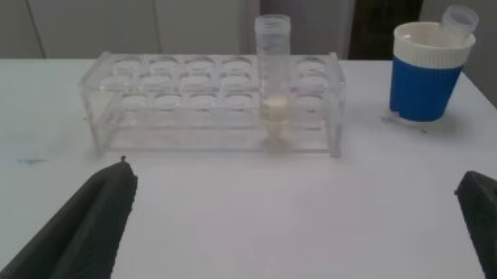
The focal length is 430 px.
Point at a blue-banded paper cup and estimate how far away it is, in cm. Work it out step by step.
Location: (428, 64)
Edges: (429, 120), (435, 22)
Size in pixels = sqrt((435 - 429)^2 + (120 - 22)^2) = 98 px
True size: about 10.2 cm
Distance from the camera = focal length * true size / size in pixels = 430 * 10.2 / 98 = 44.8 cm
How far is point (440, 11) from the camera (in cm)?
142.8
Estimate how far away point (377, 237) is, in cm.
33.0
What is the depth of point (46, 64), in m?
0.59
